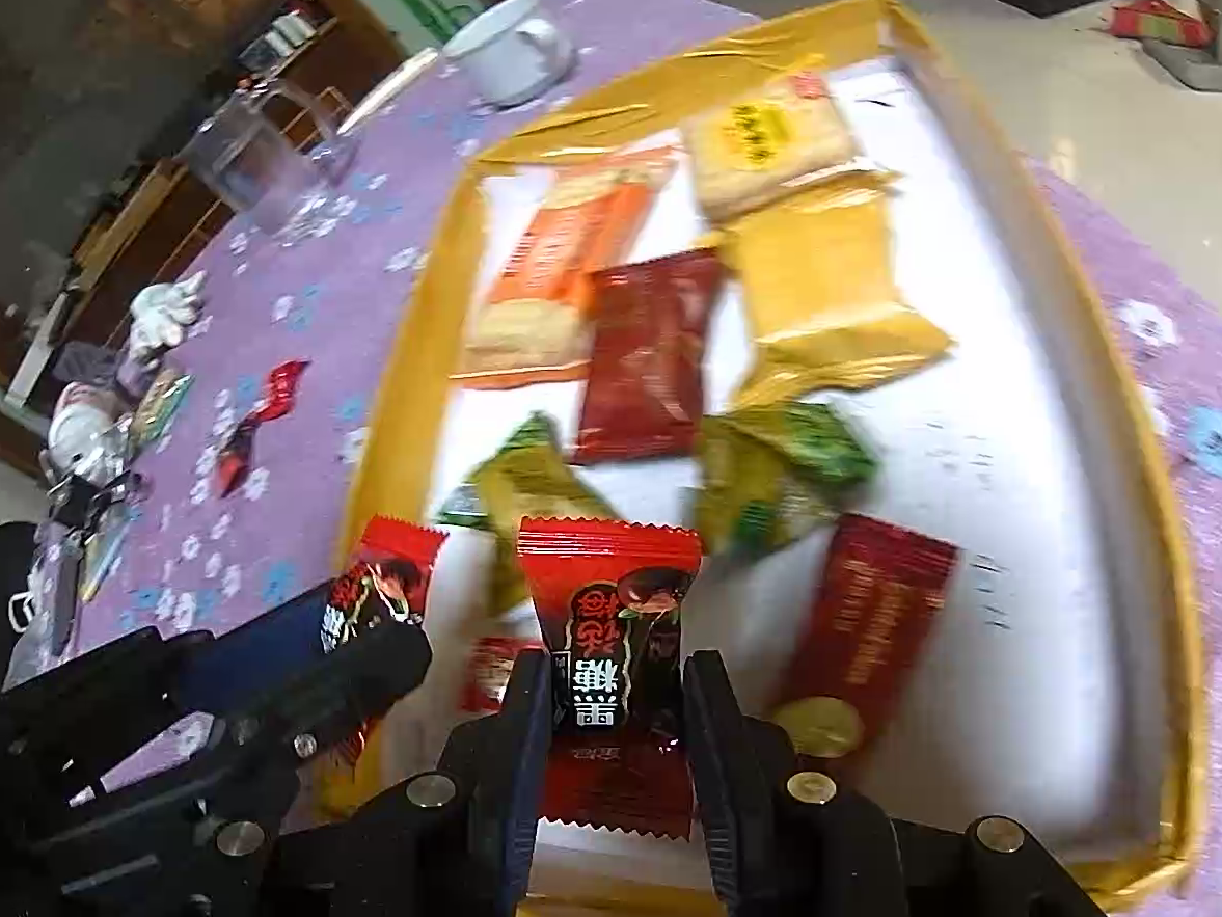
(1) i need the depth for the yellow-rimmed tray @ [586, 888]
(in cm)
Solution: ~14.1 cm
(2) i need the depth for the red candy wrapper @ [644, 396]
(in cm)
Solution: ~19.2 cm
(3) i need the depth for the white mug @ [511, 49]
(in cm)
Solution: ~35.6 cm
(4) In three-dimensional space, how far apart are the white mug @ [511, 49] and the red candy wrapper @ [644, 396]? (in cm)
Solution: ~33.6 cm
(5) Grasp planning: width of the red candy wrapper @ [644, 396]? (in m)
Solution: ~0.036 m
